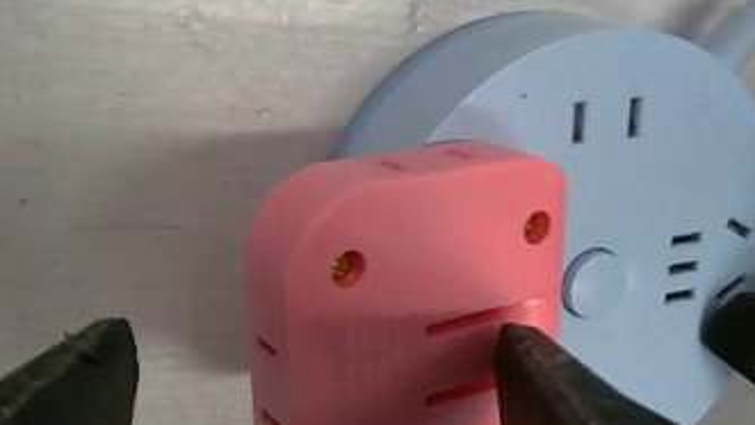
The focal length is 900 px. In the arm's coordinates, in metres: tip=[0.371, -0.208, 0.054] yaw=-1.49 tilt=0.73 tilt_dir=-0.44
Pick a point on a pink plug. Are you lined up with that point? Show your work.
Pink plug: at (391, 263)
Going straight down, the gripper lands at: (313, 344)
Error right in the image ≈ 0.006 m
Error up in the image ≈ 0.017 m
Image right, in the arm's axes = (cos(yaw), sin(yaw)) = (cos(-1.49), sin(-1.49)) = (0.081, -0.997)
Image up, in the arm's axes = (-sin(yaw), cos(yaw)) = (0.997, 0.081)
Move = error right × image right + error up × image up = 0.006 × (0.081, -0.997) + 0.017 × (0.997, 0.081) = (0.017, -0.005) m
Target = tip + move = (0.371, -0.208) + (0.017, -0.005) = (0.388, -0.213) m
Distance to move = √(0.017² + (-0.005)²) = 0.018 m
Lined up (within 0.02 m)? 0.018 < 0.02, so yes
